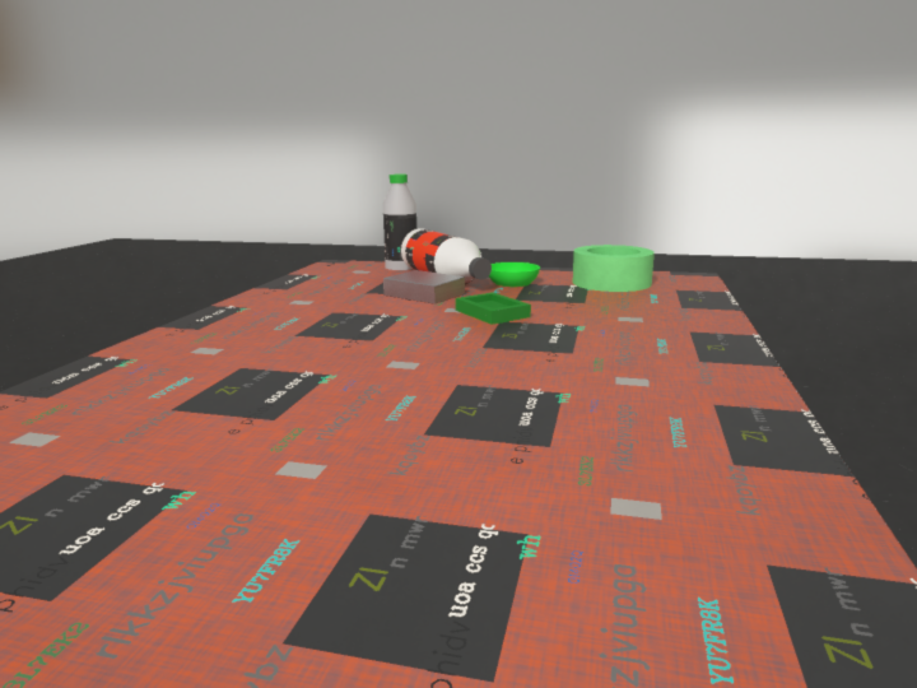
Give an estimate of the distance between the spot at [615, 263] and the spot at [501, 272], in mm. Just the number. 161
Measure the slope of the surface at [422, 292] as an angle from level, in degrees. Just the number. 90
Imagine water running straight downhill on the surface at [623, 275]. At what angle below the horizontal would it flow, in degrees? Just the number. 90
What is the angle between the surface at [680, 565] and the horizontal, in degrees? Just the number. 0
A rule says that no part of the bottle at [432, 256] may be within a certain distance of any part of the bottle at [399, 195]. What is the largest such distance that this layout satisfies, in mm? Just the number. 17
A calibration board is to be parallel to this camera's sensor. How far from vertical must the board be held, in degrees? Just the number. 17
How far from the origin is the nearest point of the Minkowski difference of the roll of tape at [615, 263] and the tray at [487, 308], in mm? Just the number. 163
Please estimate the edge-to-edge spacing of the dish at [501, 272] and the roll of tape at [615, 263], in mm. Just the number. 50
